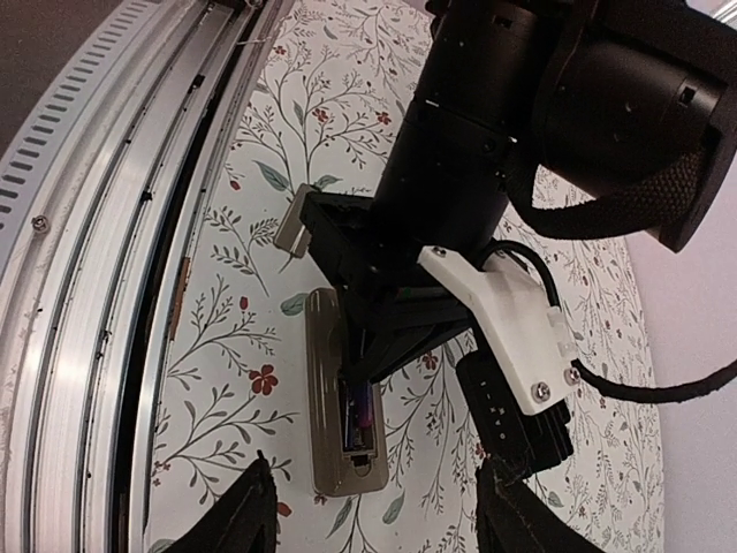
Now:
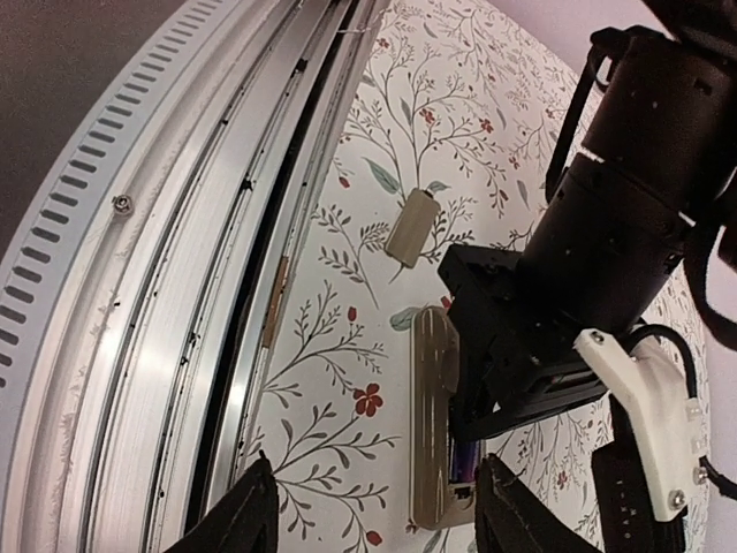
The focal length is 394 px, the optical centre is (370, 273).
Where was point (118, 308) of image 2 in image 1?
[41, 313]
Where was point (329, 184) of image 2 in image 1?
[221, 188]
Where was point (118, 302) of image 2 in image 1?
[40, 308]
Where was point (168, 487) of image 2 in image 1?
[94, 469]
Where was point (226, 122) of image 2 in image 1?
[129, 141]
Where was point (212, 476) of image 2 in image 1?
[133, 456]
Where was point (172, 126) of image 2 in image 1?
[80, 150]
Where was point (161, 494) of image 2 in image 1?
[89, 475]
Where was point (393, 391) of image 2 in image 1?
[287, 370]
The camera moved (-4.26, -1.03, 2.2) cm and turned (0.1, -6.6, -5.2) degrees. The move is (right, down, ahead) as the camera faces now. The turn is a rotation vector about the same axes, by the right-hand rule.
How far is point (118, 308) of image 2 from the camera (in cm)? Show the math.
Match in image 1: (41, 313)
Lens distortion: too large to triangulate
Depth by eye ≈ 16.3 cm
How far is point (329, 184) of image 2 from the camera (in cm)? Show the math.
Match in image 1: (221, 188)
Lens distortion: too large to triangulate
Depth by eye ≈ 24.6 cm
